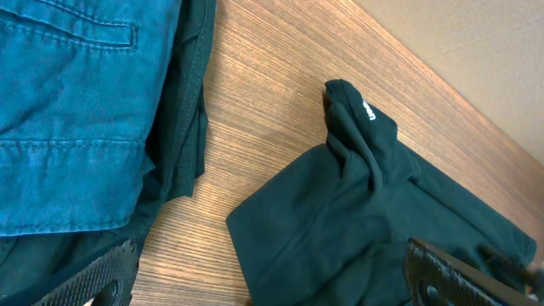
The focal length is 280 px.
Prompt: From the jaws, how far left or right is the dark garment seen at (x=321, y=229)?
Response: For the dark garment seen at (x=321, y=229): 4.8 cm right.

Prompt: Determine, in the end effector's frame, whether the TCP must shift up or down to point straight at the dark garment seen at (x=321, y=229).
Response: For pointing at the dark garment seen at (x=321, y=229), the required vertical shift in the end effector's frame is down.

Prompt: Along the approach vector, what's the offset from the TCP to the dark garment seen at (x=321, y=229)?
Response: 13.6 cm in the pointing direction.

